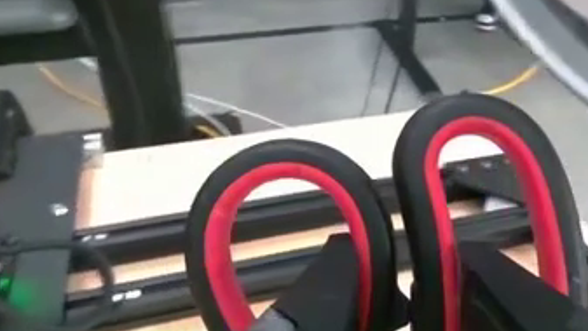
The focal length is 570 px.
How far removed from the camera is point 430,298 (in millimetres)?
94

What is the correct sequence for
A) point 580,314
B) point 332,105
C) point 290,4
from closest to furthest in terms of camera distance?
point 580,314 < point 332,105 < point 290,4

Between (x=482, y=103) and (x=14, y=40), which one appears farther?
(x=14, y=40)

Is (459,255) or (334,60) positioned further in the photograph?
(334,60)

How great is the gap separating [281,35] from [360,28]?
38.7 centimetres

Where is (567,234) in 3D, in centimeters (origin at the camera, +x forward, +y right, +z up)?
(10.0, 5.1, -1.3)

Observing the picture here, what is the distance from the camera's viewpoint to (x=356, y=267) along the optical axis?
9.0cm

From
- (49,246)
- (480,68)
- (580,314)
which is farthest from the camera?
(480,68)

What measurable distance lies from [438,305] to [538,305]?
24 millimetres

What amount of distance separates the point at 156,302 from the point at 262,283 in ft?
0.201

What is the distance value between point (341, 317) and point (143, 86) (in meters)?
0.618

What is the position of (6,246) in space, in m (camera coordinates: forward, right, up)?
(0.369, -0.174, -0.050)

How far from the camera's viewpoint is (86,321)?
12.81 inches

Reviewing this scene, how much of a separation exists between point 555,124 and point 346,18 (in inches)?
48.36

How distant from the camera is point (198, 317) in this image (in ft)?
1.119

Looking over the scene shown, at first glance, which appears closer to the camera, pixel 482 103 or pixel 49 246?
pixel 482 103

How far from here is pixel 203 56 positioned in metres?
2.521

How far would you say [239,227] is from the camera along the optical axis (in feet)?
1.239

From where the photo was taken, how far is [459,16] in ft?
9.169

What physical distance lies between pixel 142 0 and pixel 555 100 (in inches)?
78.35

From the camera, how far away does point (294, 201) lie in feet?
1.293

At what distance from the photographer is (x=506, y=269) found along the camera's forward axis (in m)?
0.086

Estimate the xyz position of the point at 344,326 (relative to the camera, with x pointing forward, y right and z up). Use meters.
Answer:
(0.070, 0.006, -0.020)
